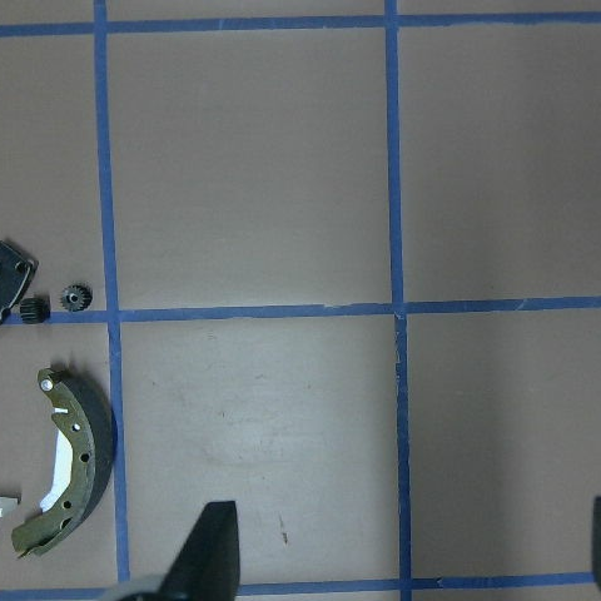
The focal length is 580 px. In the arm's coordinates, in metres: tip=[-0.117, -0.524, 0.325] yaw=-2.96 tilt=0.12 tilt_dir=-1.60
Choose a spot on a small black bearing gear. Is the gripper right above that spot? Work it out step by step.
Small black bearing gear: pixel (75, 299)
Going straight down, the gripper lands at: (375, 372)
Gap right in the image ≈ -0.247 m
Gap up in the image ≈ 0.066 m
Image right, in the arm's axes = (cos(yaw), sin(yaw)) = (cos(-2.96), sin(-2.96)) = (-0.984, -0.181)
Image up, in the arm's axes = (-sin(yaw), cos(yaw)) = (0.181, -0.984)
Move = gap right * image right + gap up * image up = -0.247 * (-0.984, -0.181) + 0.066 * (0.181, -0.984) = (0.255, -0.020) m
Target = tip + move = (-0.117, -0.524) + (0.255, -0.020) = (0.138, -0.544) m
Distance to move = sqrt(0.255^2 + (-0.020)^2) = 0.256 m
Lined up (within 0.02 m)? 0.256 >= 0.02, so no
